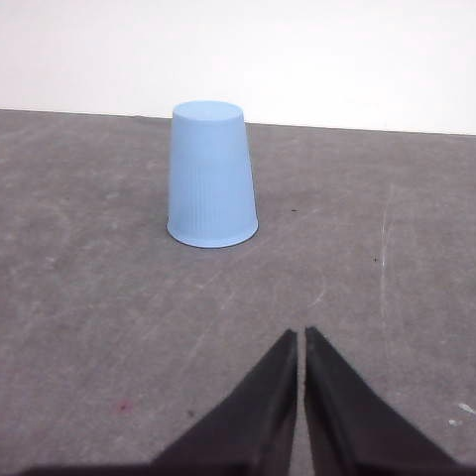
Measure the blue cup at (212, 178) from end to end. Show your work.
Physical span ≈ 12.3 cm
Edge pixels: (212, 101), (212, 247)
Span in the image = 247 − 101 = 146 px
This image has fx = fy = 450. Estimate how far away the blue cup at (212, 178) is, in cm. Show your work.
Distance from the camera = focal length × physical span ÷ span in the image = 450 × 12.3 ÷ 146 = 37.9 cm
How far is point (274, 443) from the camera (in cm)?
7.8
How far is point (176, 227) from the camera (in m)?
0.393
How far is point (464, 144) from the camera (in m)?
0.679
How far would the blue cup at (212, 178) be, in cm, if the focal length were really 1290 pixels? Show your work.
Distance from the camera = focal length × physical span ÷ span in the image = 1290 × 12.3 ÷ 146 = 108.7 cm
